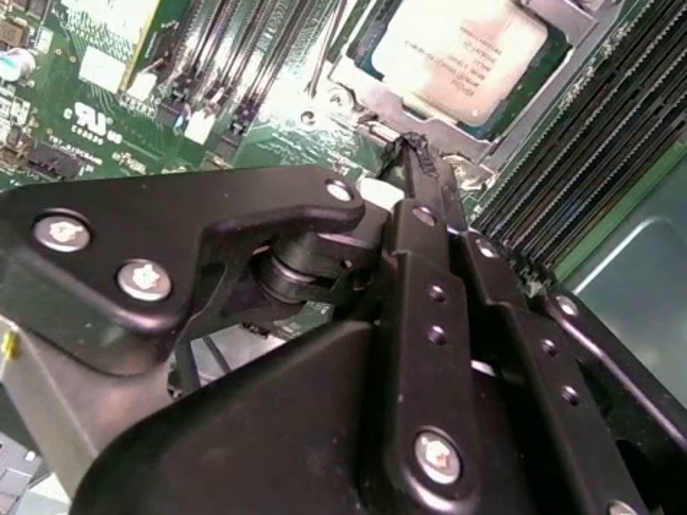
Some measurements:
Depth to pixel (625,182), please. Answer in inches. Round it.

8 in

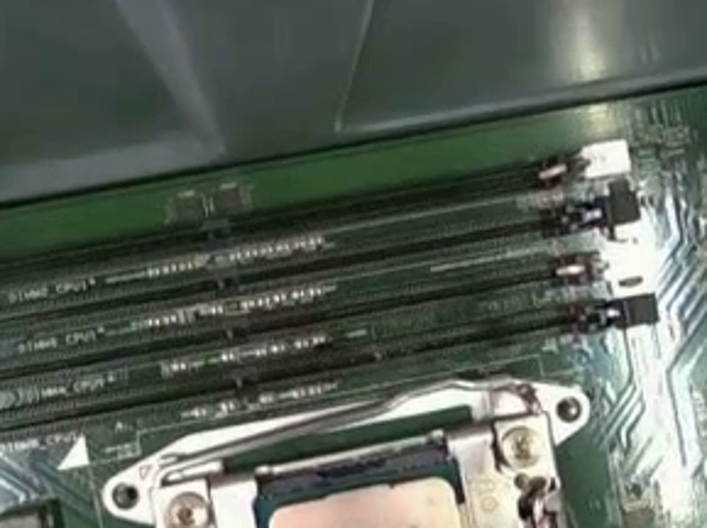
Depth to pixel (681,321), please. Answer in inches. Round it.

8 in

